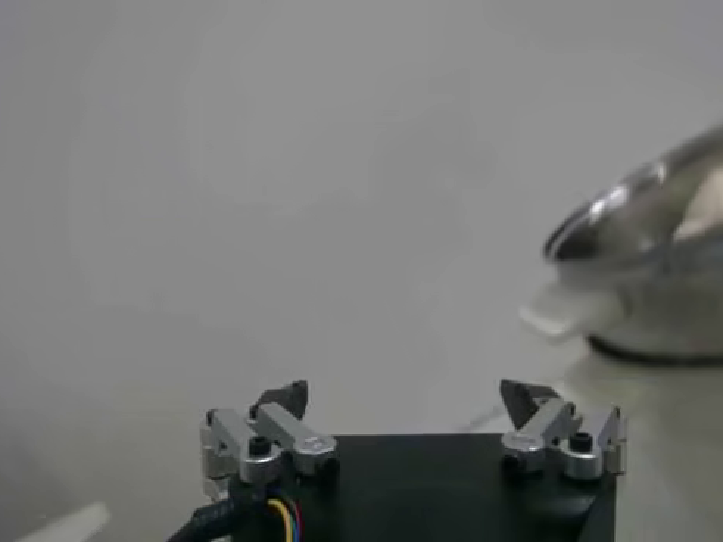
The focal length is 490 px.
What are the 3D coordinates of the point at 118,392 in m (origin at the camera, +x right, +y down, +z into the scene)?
(-0.337, 0.168, 0.679)

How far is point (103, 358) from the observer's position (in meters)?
0.67

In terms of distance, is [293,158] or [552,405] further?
[293,158]

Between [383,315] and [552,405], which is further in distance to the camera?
[383,315]

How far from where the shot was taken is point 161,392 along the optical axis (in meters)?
0.68

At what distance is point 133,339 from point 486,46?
0.61 meters

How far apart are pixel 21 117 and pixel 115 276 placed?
237 millimetres

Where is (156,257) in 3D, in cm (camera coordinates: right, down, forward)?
(-27.4, -1.9, 65.7)

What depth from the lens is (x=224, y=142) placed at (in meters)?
0.64

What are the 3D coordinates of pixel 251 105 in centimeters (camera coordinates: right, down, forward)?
(-14.2, -21.4, 63.2)

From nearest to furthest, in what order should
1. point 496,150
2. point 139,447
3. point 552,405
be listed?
point 552,405
point 496,150
point 139,447

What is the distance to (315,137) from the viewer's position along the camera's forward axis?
63.3cm

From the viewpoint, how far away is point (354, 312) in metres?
0.66

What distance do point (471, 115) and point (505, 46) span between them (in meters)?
0.10

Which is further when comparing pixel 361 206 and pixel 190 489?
pixel 190 489

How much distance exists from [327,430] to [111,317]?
0.33 meters

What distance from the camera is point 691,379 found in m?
0.26

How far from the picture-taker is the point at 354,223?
2.108ft

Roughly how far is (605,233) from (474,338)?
0.28 metres

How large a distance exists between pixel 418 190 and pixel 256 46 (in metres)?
0.28

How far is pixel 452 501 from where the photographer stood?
138 millimetres

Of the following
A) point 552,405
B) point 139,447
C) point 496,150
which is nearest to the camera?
point 552,405

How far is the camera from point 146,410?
0.68 metres
